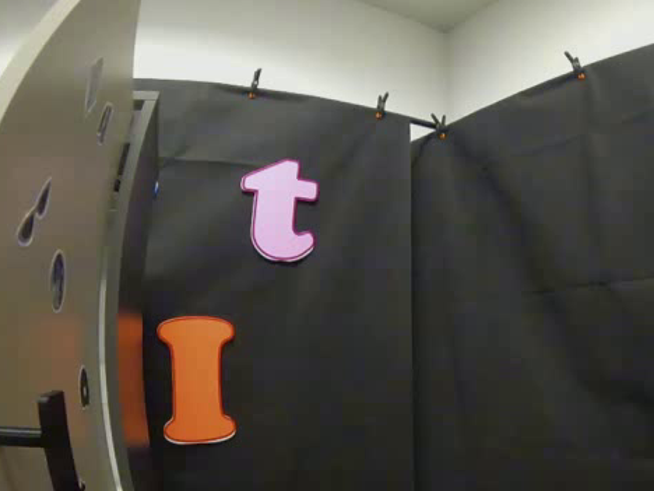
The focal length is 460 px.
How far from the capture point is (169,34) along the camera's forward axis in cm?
110.7

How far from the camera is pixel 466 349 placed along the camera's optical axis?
914mm

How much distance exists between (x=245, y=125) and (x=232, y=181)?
0.560 ft

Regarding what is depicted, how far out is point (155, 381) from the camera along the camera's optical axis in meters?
0.81

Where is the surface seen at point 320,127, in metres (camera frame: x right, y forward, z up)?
(-0.029, 1.137, 0.347)

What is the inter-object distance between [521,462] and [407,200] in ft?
2.61

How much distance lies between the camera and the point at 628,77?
0.67 metres

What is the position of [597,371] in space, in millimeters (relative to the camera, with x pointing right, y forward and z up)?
(439, 606, -223)

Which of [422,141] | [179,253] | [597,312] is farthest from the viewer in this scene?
[422,141]

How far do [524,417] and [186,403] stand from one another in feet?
2.19

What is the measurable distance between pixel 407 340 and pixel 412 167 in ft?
1.84

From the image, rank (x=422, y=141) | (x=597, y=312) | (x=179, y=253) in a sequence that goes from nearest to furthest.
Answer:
(x=597, y=312)
(x=179, y=253)
(x=422, y=141)

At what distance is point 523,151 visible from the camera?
35.40 inches

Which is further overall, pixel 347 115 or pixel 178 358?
pixel 347 115

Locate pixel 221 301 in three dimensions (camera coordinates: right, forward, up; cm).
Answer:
(-22.2, 91.2, -12.2)

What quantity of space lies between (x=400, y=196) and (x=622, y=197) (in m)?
0.62

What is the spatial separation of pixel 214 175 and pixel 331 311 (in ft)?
1.45

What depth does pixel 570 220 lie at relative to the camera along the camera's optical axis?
0.74 meters

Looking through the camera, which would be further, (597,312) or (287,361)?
(287,361)

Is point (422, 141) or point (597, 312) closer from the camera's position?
point (597, 312)

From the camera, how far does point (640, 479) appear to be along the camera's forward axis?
0.46 meters

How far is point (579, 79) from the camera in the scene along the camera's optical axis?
0.79 metres

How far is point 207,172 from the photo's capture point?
3.181 feet
